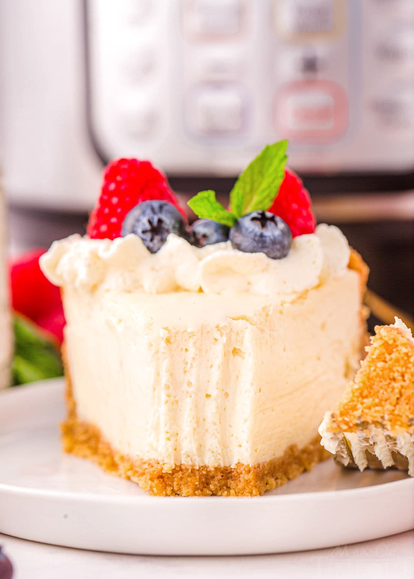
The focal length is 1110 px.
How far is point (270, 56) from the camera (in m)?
0.324
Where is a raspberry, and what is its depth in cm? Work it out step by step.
Position in the image: (126, 195)
Endpoints: (87, 230), (156, 169)
Apparent size = √((156 − 87)² + (230 − 169)²) = 92 px
Actual size ≈ 2.4 cm
Distance = focal length × actual size ÷ apparent size = 1110 × 2.4 ÷ 92 = 29.0 cm
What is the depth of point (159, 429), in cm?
25.3
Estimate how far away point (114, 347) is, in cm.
26.7
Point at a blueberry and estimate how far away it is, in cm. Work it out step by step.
Position in the image: (154, 223)
Endpoints: (122, 224), (183, 222)
Apparent size = √((183 − 122)² + (224 − 222)²) = 61 px
Actual size ≈ 1.5 cm
Distance = focal length × actual size ÷ apparent size = 1110 × 1.5 ÷ 61 = 27.3 cm
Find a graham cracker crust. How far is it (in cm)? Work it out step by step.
Position in the image: (194, 474)
Endpoints: (66, 451), (319, 437)
Apparent size = √((319 − 66)² + (451 − 437)²) = 253 px
Actual size ≈ 5.9 cm
Distance = focal length × actual size ÷ apparent size = 1110 × 5.9 ÷ 253 = 25.9 cm
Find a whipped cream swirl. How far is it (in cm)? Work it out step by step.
Position in the image: (195, 265)
Endpoints: (42, 265), (346, 263)
Apparent size = √((346 − 42)² + (265 − 263)²) = 304 px
Actual size ≈ 7.3 cm
Distance = focal length × actual size ÷ apparent size = 1110 × 7.3 ÷ 304 = 26.7 cm
